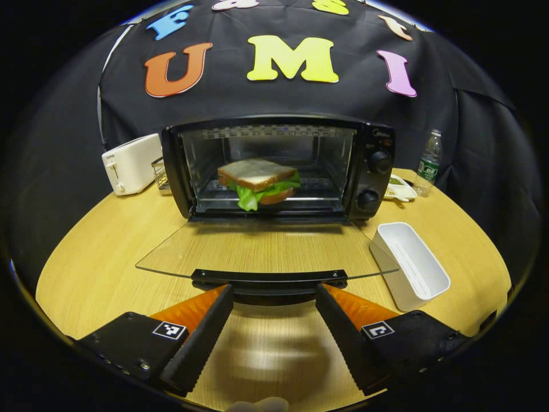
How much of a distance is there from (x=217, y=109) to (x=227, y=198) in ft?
1.66

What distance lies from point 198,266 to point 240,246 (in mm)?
76

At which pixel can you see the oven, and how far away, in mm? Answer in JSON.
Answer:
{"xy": [279, 166], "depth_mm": 316}

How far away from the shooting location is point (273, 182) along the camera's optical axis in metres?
0.27

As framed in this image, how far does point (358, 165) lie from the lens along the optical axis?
240mm

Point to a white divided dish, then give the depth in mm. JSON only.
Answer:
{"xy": [399, 189], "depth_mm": 402}

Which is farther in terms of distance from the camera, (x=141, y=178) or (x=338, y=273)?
(x=141, y=178)

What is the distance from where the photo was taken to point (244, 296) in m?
0.14

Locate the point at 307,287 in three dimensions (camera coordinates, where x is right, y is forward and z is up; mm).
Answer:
(29, 144, -81)

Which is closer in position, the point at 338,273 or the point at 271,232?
the point at 338,273

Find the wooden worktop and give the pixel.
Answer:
[96, 269]

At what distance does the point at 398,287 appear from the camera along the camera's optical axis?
0.554ft

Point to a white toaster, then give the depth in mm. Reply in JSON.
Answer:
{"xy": [133, 163], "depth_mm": 384}

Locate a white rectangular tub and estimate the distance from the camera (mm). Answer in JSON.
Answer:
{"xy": [410, 263], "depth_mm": 217}

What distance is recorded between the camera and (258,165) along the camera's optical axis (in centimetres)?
31.6

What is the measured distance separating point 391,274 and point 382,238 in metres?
0.06

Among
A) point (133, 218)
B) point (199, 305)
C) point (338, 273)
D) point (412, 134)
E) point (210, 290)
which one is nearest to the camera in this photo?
point (199, 305)

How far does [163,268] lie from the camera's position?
23.0 centimetres

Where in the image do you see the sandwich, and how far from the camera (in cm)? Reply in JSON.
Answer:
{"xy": [258, 183], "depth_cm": 25.5}

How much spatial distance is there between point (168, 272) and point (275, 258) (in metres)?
0.17

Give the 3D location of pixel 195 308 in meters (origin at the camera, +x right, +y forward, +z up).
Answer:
(-0.053, 0.095, -0.077)

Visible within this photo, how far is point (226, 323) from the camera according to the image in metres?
0.17

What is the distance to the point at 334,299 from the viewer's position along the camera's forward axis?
0.357 feet
